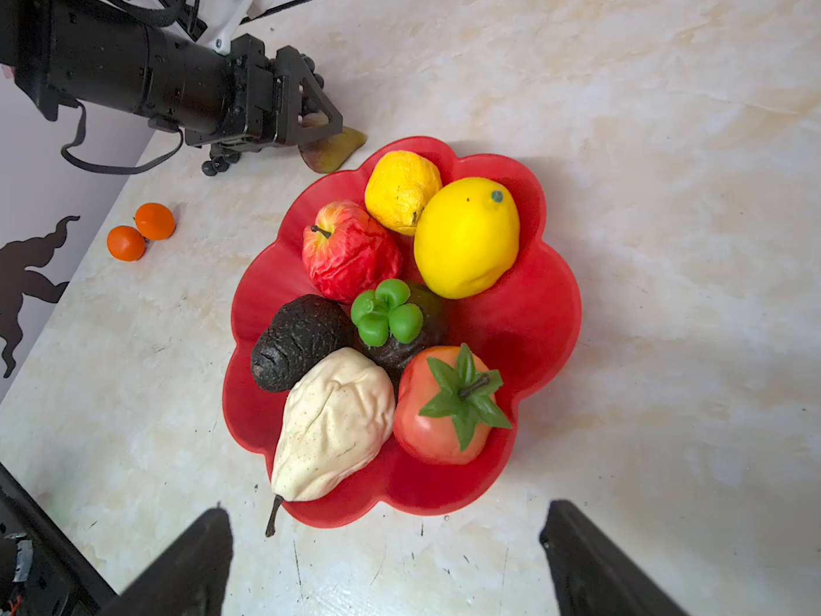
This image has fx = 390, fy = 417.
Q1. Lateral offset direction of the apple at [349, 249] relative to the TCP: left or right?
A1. Hmm, left.

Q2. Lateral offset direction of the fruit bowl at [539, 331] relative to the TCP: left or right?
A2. Hmm, right.

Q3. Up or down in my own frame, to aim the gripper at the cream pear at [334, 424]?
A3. In gripper coordinates, pointing straight at the cream pear at [334, 424] requires the gripper to move down.

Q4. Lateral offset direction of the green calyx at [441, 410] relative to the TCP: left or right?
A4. Hmm, right.

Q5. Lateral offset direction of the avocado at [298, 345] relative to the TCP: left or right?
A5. Hmm, left.

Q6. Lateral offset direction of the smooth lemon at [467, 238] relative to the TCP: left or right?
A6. Hmm, right.

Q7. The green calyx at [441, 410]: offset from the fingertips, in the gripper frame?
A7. You'd move 2.5 cm to the right, 4.0 cm down and 8.7 cm forward.

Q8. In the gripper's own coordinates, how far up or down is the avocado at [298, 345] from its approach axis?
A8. The up/down offset of the avocado at [298, 345] from the tool axis, in the gripper's own frame, is 5.0 cm down.

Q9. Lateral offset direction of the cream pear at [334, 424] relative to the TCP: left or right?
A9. Hmm, left.

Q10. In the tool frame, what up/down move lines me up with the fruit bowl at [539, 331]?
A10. The up/down move of the end effector in its own frame that lines it up with the fruit bowl at [539, 331] is 2.5 cm down.

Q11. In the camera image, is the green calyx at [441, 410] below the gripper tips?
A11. No.

